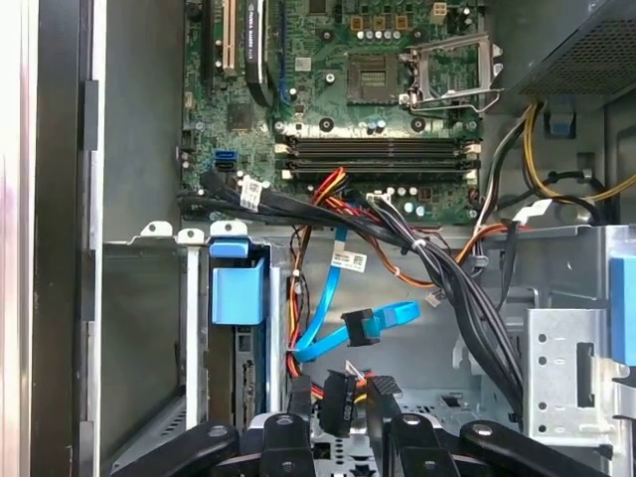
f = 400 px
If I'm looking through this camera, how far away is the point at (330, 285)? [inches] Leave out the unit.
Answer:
11.1
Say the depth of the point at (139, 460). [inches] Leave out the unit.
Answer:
3.7
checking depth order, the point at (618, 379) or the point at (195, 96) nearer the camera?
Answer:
point at (618, 379)
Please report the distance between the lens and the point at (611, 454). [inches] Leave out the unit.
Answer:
6.8
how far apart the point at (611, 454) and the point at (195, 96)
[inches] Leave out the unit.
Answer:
13.9
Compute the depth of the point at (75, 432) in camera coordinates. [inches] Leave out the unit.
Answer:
6.7
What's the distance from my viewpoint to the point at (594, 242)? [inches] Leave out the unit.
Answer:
7.1
